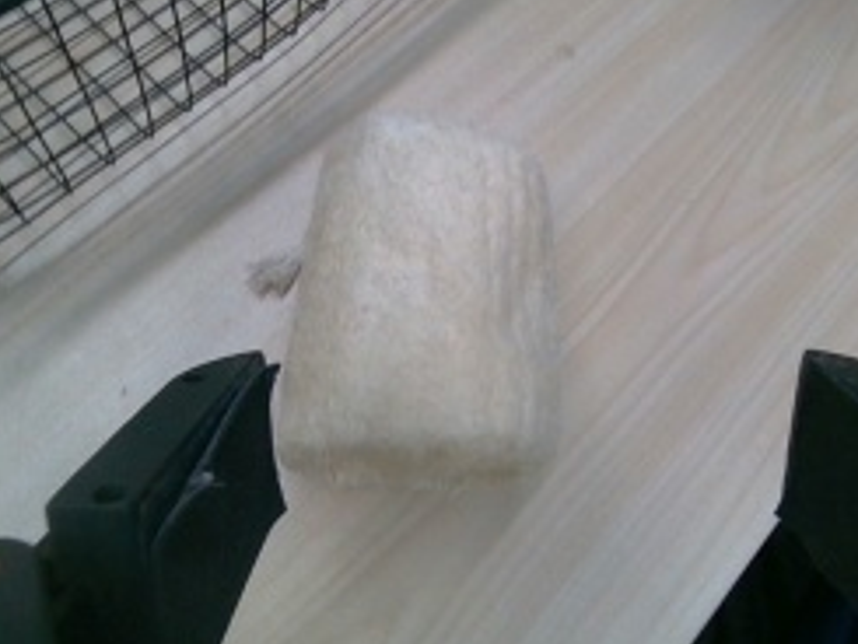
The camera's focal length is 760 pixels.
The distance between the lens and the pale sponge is 15.3 cm.
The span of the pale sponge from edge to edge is 5.6 cm.
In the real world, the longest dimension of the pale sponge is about 8.0 cm.
